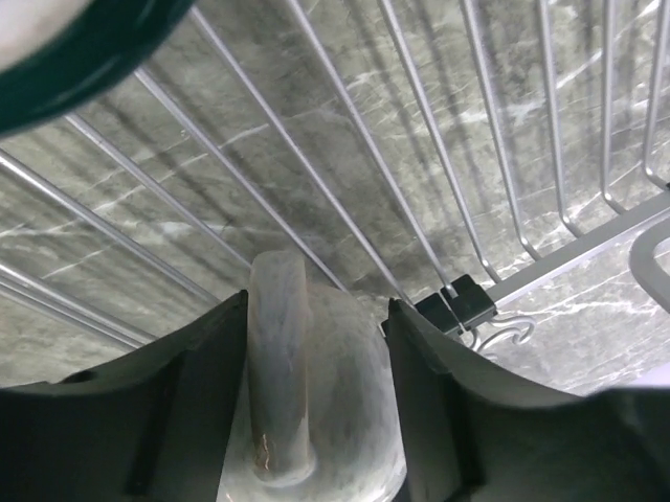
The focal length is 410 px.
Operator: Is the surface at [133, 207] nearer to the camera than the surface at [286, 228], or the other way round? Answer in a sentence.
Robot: The surface at [133, 207] is the nearer one.
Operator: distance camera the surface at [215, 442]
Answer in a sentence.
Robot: The camera is 11 centimetres from the surface at [215, 442].
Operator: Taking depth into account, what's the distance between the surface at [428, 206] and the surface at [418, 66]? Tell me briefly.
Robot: Looks like 9 centimetres.
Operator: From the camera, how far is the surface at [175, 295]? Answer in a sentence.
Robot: It's about 23 centimetres away.
